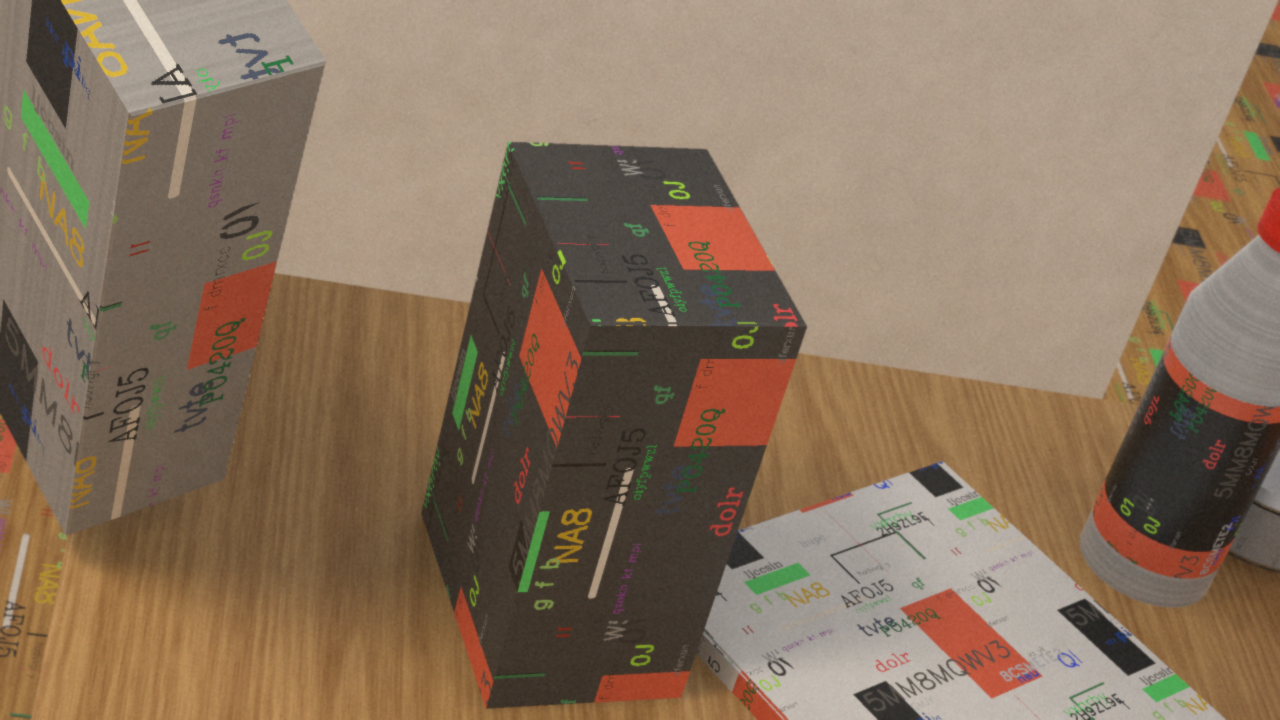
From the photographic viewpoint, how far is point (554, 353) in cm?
69.1

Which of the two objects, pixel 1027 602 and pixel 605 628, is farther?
pixel 1027 602

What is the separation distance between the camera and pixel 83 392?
69.1 centimetres

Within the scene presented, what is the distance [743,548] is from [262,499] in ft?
0.56

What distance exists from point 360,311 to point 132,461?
0.622ft

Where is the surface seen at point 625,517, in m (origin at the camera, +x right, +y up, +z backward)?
(-0.004, -0.049, -0.716)

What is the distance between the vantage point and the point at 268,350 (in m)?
0.88

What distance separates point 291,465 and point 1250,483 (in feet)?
1.14

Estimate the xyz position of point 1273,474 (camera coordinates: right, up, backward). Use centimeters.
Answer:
(24.7, -4.5, -90.5)

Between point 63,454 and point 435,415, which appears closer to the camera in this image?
point 63,454

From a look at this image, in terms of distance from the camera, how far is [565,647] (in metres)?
0.74

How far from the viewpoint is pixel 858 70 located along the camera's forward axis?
51.05 inches

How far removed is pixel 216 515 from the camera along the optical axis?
0.80 metres

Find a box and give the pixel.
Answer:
(604,421)

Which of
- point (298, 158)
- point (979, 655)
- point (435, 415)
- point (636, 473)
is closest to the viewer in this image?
point (298, 158)

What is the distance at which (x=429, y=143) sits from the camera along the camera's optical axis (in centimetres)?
130.7

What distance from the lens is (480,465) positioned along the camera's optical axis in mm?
758

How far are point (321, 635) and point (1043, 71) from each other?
683 mm
